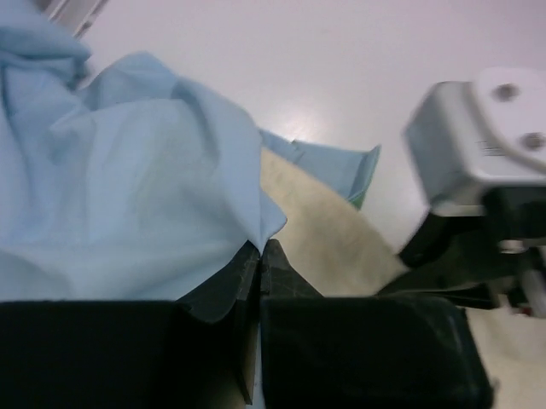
Find the difference in distance from the camera, the blue pillowcase fabric located at <145, 196> versus the surface at <385, 381>. Use cm. Answer: It's 20.1 cm farther away.
Find the difference in distance from the camera, the surface at <308, 20> versus the surface at <258, 252>. Use cm. Answer: It's 24.3 cm farther away.
Find the difference in distance from the camera, the surface at <334, 111> versus the surface at <124, 156>. Use cm. Answer: It's 12.1 cm farther away.
What's the distance to the surface at <485, 48> from the camera position? Use cm. Answer: 39.8 cm.
From this vantage point, how far off is the surface at <421, 91>? Use cm. Answer: 37.7 cm or so.
What is the true 3D distance from the blue pillowcase fabric located at <145, 196> to the surface at <124, 156>? Use cm. Answer: 3.5 cm or so.
